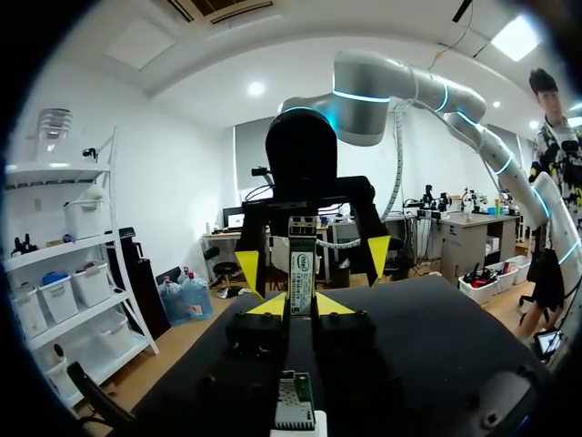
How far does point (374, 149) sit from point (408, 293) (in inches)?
106.70

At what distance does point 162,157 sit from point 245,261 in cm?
246.9

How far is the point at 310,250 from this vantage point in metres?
0.098

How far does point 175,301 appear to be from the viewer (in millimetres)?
1446

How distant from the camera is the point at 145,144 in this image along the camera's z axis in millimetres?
1510

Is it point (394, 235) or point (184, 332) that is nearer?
point (184, 332)

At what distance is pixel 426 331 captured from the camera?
282 millimetres

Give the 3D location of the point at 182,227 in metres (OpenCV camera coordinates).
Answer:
(-1.528, 0.059, 2.155)

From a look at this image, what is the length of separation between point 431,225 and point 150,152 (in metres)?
3.640

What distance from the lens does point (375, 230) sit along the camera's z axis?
14.9cm

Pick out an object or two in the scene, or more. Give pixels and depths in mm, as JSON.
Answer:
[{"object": "module", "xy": [302, 264], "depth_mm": 98}]

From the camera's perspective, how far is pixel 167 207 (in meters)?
1.914

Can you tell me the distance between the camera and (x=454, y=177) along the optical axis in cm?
233.9

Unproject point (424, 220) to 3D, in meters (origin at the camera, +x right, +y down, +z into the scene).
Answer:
(1.713, -0.025, 2.240)

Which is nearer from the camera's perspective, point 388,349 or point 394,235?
point 388,349

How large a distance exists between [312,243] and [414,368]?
0.313 meters

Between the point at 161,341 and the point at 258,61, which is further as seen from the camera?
the point at 258,61

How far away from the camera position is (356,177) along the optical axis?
0.185m
